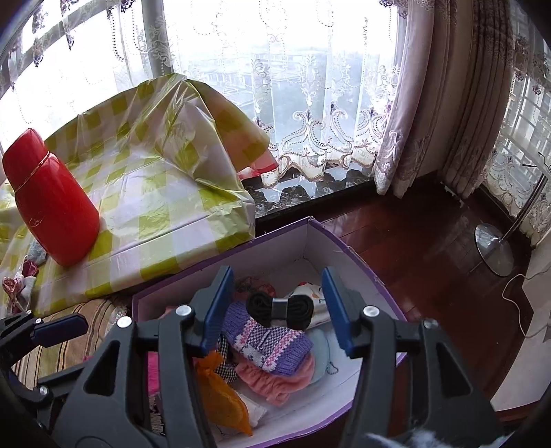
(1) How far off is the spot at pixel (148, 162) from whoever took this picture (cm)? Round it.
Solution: 41 centimetres
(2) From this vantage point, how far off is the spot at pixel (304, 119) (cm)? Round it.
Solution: 83 centimetres
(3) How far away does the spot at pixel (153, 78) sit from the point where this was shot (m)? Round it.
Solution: 0.52 metres
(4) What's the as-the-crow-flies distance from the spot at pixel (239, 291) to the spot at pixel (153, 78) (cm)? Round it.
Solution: 73 centimetres
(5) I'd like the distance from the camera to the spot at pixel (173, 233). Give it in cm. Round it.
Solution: 27 centimetres
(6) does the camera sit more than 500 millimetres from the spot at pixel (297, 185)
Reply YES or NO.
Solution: YES
